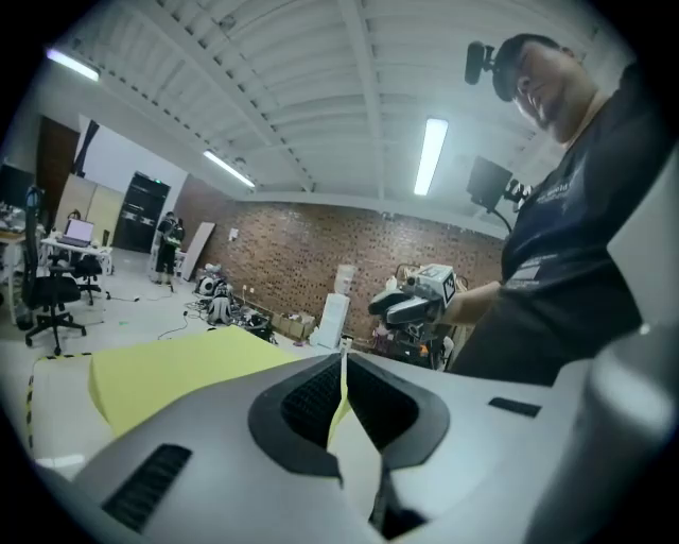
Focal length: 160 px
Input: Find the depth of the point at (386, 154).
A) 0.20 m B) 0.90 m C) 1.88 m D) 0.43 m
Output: C)
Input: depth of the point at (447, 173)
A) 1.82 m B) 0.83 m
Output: A)
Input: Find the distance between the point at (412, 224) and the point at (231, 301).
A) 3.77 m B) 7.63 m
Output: A)
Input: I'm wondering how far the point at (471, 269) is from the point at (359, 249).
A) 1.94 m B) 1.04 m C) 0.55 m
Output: A)
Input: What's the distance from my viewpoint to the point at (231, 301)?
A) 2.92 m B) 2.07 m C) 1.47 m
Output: A)
